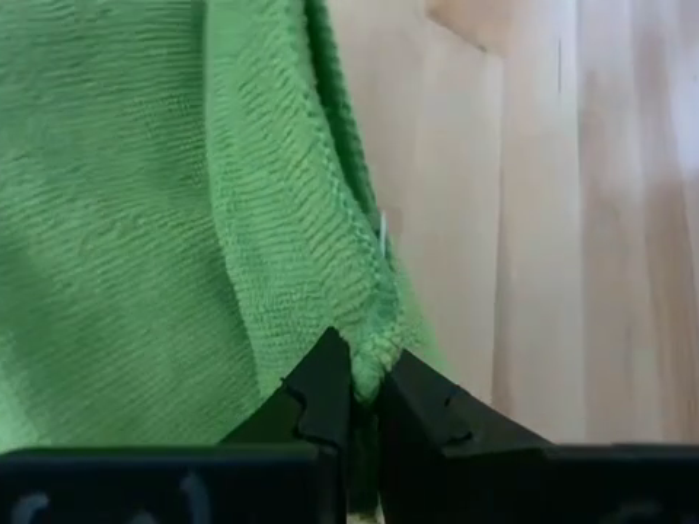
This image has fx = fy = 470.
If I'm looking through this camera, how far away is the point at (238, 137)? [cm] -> 12.5 cm from the camera.
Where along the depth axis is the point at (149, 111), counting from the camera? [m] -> Estimated at 0.125 m.
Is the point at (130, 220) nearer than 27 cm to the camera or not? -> yes
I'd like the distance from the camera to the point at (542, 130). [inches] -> Approximately 8.4 in.
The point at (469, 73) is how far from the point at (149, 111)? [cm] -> Approximately 13.4 cm.
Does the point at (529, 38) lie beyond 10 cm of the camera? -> yes
